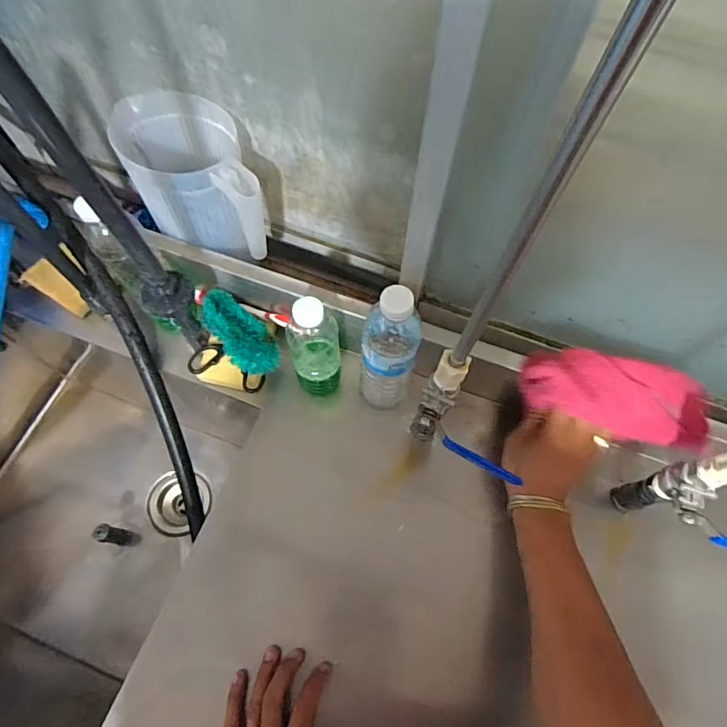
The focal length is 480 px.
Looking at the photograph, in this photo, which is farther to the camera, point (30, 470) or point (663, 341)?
point (30, 470)

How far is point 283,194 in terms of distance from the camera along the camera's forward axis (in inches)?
24.95

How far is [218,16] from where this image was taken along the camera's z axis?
44.9 centimetres

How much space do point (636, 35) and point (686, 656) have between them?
60.8 centimetres

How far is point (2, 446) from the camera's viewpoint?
89.1cm

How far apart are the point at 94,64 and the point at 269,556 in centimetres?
62.9

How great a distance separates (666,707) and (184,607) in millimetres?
520

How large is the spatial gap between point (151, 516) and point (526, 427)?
2.381 ft

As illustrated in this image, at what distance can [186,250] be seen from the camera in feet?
1.927

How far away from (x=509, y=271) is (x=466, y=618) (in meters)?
0.573

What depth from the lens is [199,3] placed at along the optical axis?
1.453ft

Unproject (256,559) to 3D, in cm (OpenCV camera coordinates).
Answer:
(-13.4, 24.5, 59.8)

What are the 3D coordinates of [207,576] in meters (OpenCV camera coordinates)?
(-0.181, 0.247, 0.557)

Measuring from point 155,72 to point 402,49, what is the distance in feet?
1.003

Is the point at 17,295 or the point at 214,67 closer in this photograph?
the point at 214,67

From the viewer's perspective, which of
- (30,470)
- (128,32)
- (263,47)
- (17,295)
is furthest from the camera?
(30,470)

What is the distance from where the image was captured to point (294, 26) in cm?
43.4

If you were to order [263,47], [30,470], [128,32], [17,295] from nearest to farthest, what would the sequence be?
1. [263,47]
2. [128,32]
3. [17,295]
4. [30,470]

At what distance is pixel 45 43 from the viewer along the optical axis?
573mm

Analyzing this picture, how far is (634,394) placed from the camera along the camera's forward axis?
1.573ft

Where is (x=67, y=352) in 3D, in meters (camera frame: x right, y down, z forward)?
(-0.593, -0.021, 0.961)

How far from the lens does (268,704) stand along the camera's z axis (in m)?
0.465
